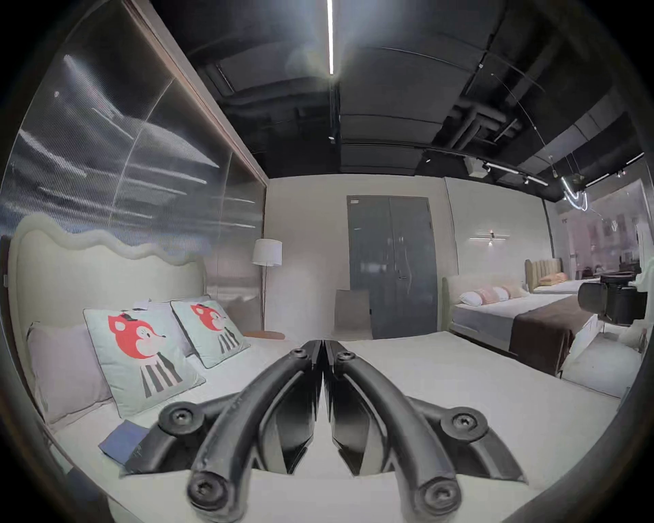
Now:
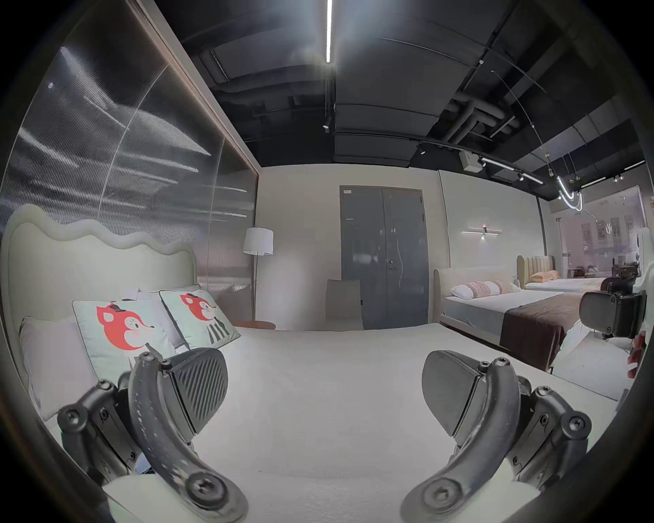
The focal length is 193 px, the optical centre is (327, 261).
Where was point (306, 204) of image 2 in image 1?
[313, 214]
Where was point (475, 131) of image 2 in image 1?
[478, 136]
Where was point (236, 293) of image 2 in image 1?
[245, 303]
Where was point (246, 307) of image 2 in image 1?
[255, 317]
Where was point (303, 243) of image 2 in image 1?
[311, 253]
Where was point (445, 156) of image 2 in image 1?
[450, 163]
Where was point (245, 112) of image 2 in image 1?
[251, 124]
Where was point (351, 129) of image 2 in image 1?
[356, 140]
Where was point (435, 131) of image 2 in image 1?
[439, 138]
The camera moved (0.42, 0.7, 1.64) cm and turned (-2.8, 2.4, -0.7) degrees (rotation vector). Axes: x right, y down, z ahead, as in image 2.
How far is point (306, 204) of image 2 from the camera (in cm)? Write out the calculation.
Match in image 1: (313, 214)
Lens distortion: small
Without the rotation = (313, 214) rotated by (2.8, -2.4, 0.7) degrees = (305, 203)
Shift in x = 305 - 306 = -1 px, too small to triangulate
Estimated depth ≈ 297.3 cm
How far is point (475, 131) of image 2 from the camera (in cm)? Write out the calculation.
Match in image 1: (478, 136)
Lens distortion: too large to triangulate
Estimated depth ≈ 263.8 cm
